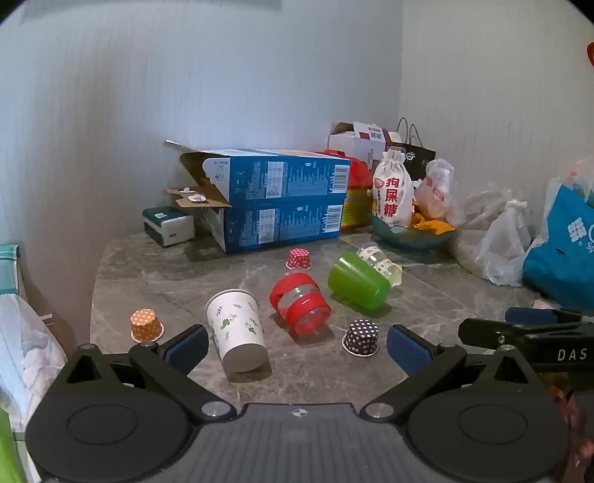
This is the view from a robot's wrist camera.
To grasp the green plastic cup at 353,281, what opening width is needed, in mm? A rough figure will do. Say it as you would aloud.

sixty-five millimetres

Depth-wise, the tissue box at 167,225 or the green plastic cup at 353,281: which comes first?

the green plastic cup

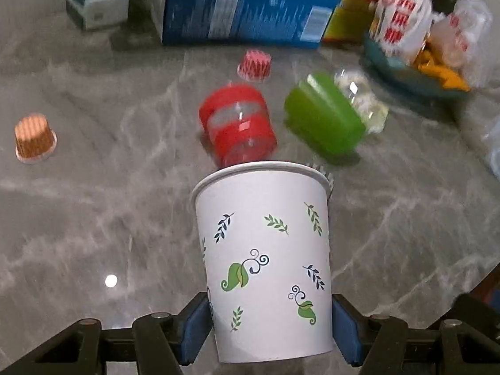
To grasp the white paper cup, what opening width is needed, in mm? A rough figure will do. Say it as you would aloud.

fifty-two millimetres

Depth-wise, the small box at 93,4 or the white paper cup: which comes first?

the white paper cup

